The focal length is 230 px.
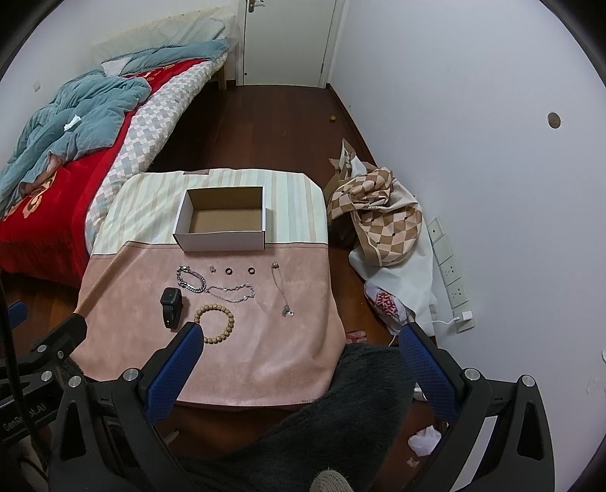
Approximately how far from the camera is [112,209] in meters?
0.477

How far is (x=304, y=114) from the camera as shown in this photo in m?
1.652

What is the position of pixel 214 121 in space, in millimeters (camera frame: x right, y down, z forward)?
(-662, -1041, 1481)

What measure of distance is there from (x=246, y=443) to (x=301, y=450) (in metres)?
0.569

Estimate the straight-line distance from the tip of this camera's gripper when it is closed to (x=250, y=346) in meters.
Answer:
0.304

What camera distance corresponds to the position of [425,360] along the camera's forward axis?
8.1 cm

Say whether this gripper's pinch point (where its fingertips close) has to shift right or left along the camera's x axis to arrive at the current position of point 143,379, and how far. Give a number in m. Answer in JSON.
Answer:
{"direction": "left", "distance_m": 0.058}

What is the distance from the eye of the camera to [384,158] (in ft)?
3.897

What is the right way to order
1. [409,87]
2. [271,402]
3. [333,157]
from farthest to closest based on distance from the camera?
[333,157], [409,87], [271,402]

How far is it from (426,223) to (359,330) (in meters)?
0.530

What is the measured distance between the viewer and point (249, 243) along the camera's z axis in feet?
1.521

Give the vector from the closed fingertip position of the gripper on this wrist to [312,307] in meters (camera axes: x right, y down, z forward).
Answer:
(0.021, 0.060, 0.315)

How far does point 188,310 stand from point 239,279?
0.401ft

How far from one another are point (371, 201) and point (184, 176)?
670 millimetres

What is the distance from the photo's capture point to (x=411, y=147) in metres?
0.919

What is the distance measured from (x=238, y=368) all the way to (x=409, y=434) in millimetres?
881

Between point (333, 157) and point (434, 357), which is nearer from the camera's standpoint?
point (434, 357)

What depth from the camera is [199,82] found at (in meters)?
1.001

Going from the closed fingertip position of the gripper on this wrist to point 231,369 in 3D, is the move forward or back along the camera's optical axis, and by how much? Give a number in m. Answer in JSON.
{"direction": "forward", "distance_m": 0.236}

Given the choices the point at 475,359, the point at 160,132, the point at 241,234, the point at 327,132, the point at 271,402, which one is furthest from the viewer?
the point at 327,132

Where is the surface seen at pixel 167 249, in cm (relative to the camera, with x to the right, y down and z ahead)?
(-29.7, -1.8, 46.0)

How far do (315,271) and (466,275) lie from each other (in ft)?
1.890

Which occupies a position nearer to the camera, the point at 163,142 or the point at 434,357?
the point at 434,357

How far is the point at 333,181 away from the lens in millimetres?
1022

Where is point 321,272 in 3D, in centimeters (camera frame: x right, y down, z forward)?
(4.2, 3.2, 48.2)

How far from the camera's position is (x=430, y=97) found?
2.310 feet

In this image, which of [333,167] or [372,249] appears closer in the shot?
[372,249]
